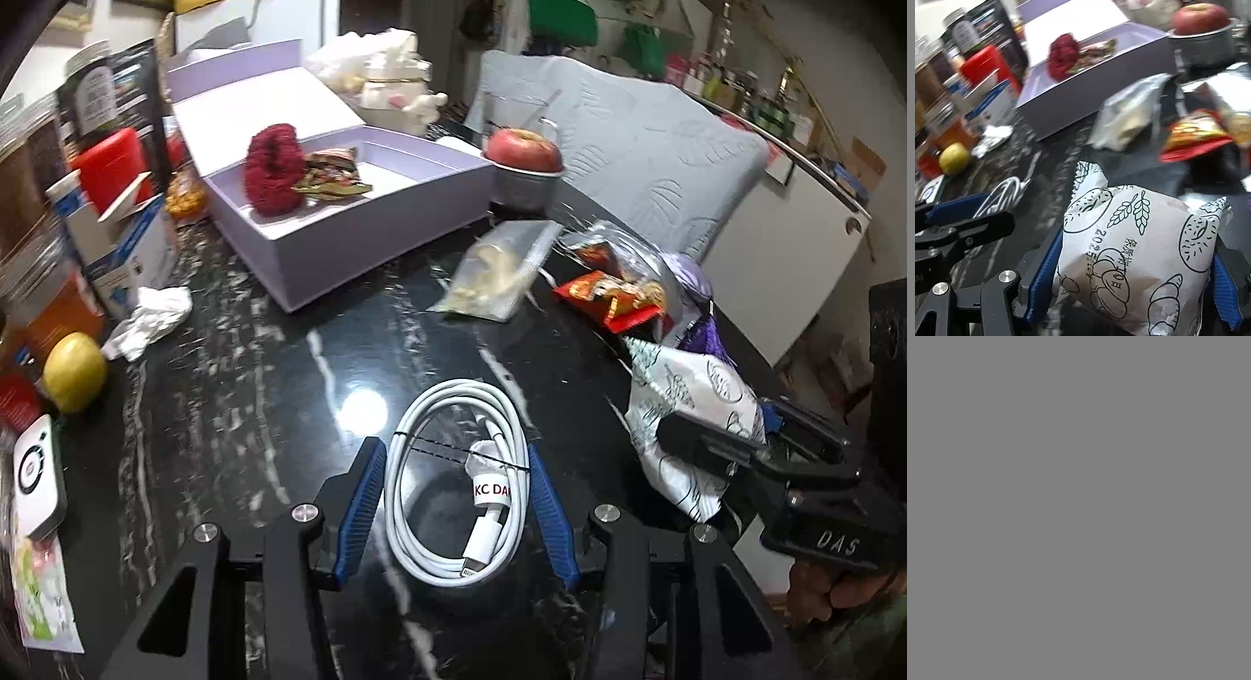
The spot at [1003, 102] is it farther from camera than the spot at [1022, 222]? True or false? true
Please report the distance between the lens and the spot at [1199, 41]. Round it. I'd estimate 24 centimeters.
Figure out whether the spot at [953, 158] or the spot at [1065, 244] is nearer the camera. The spot at [1065, 244] sits closer.
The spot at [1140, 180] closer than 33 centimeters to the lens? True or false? true
